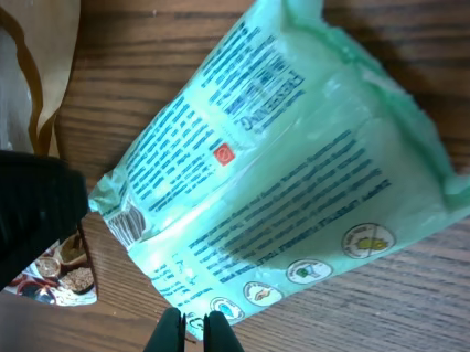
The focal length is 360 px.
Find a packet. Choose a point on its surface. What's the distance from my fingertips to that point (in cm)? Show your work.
Where the fingertips would meet: pixel (205, 328), depth ≈ 9.5 cm
Packet: pixel (284, 178), depth ≈ 9.6 cm
Forward = object depth − fingertip depth = 9.6 − 9.5 = 0.1 cm
Right of the fingertips ≈ 2.1 cm
Down from the fingertips ≈ -4.0 cm
Straight-line distance = √(forward² + right² + down²) = √(0.1² + 2.1² + (-4.0)²) = 4.5 cm
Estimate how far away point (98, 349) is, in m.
0.24
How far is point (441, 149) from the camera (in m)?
0.08
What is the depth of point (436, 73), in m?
0.09
